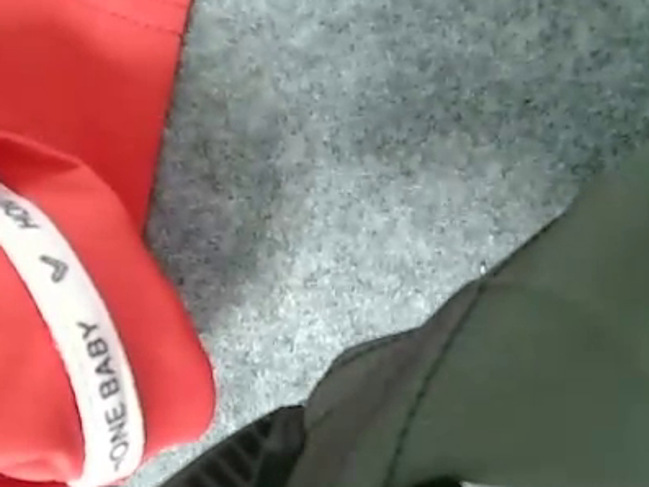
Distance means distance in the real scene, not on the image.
what is distance between the spot at (x=36, y=8) and the spot at (x=58, y=164)
Round it. 5 cm
what is distance of the spot at (x=58, y=164) to the camera
Round it. 14 cm
Estimate the camera's range to the spot at (x=378, y=219). Round it. 18 cm
What is the distance between the camera and the spot at (x=550, y=98)? Round it. 17 cm
Distance, the spot at (x=380, y=2) to the spot at (x=550, y=98)? Round it. 4 cm
